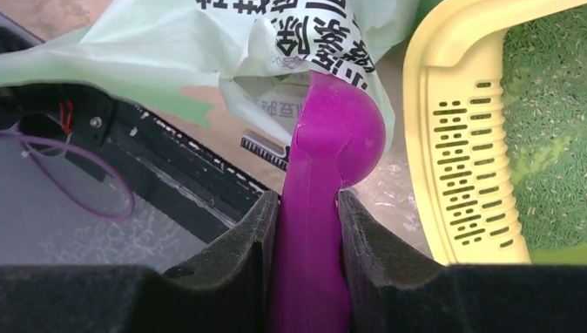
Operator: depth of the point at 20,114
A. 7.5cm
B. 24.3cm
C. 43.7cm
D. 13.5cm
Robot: C
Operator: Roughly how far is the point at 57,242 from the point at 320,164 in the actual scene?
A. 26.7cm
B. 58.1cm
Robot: B
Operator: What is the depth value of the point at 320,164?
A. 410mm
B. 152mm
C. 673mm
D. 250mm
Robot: B
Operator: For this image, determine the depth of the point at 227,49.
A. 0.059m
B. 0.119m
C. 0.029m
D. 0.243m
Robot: D
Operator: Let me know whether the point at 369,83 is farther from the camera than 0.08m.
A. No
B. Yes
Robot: B
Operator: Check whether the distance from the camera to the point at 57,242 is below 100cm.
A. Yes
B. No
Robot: A
